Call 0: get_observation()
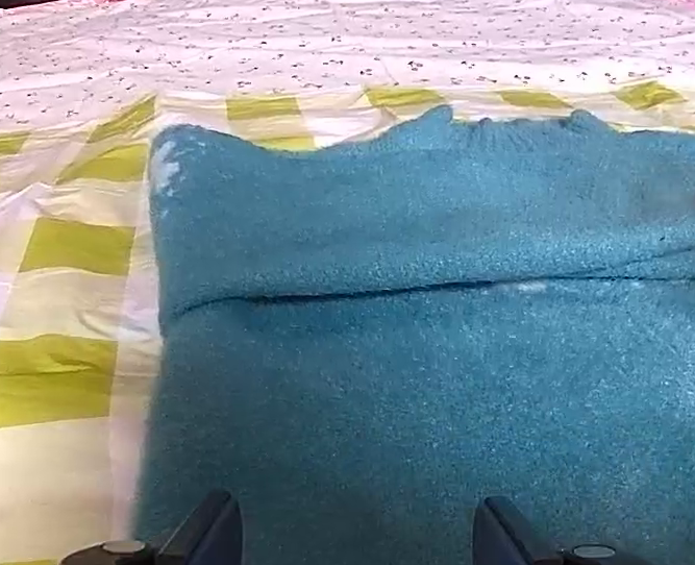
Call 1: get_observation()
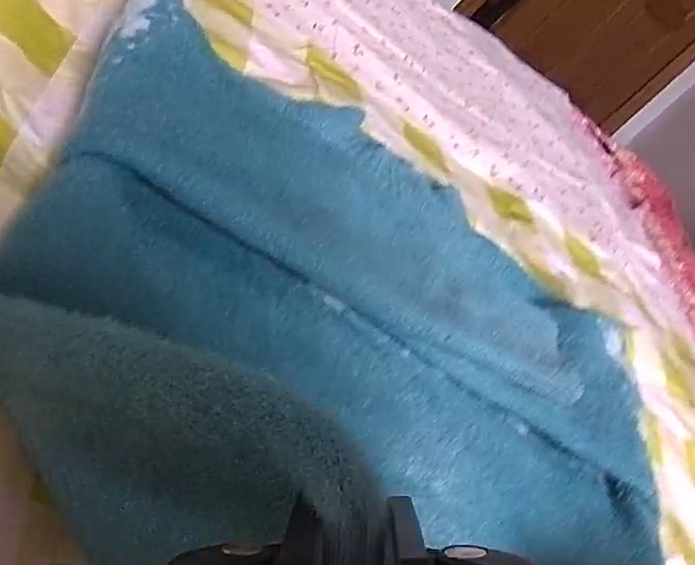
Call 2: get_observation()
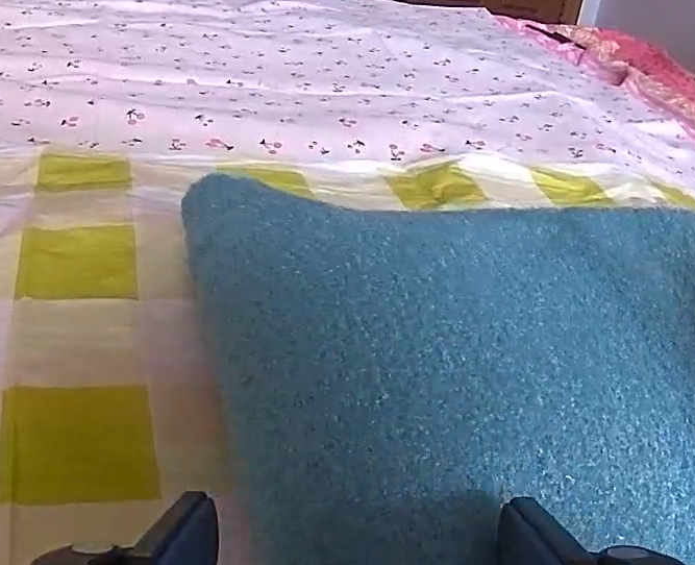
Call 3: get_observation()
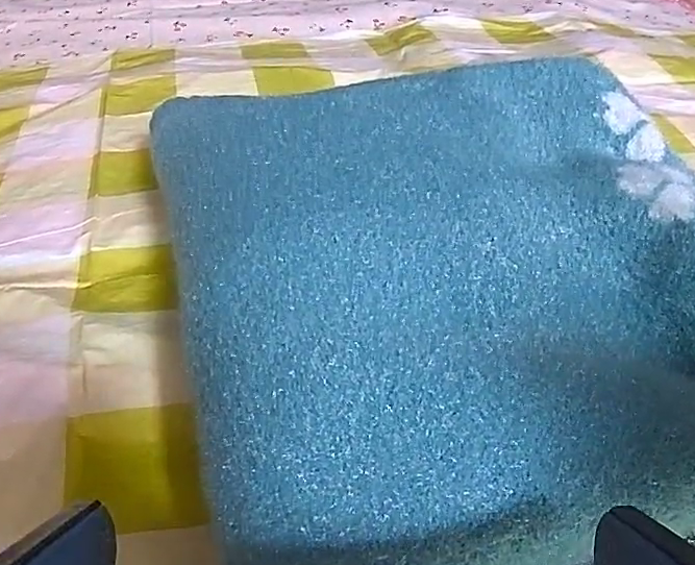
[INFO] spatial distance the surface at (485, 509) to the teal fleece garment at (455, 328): 6 cm
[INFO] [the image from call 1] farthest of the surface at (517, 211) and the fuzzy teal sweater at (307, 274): the surface at (517, 211)
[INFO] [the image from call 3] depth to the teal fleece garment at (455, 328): 22 cm
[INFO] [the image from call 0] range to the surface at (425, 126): 47 cm
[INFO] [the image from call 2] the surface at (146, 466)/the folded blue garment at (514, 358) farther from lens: the surface at (146, 466)
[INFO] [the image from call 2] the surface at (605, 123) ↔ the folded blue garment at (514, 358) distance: 57 cm
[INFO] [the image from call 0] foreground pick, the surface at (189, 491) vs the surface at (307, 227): the surface at (189, 491)
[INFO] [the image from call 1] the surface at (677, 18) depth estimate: 289 cm
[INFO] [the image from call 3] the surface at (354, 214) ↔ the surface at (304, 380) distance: 8 cm
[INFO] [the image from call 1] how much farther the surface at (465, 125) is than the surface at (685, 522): 26 cm
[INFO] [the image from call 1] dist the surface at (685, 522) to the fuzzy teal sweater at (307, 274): 41 cm
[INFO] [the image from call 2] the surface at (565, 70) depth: 94 cm
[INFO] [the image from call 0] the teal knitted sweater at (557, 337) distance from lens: 29 cm
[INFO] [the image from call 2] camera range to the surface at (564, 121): 66 cm
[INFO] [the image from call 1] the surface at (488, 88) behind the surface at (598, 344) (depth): 47 cm
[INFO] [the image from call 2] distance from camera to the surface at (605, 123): 71 cm
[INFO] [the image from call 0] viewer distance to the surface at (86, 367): 29 cm
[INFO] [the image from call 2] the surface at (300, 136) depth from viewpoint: 55 cm
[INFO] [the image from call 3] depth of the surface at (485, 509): 18 cm
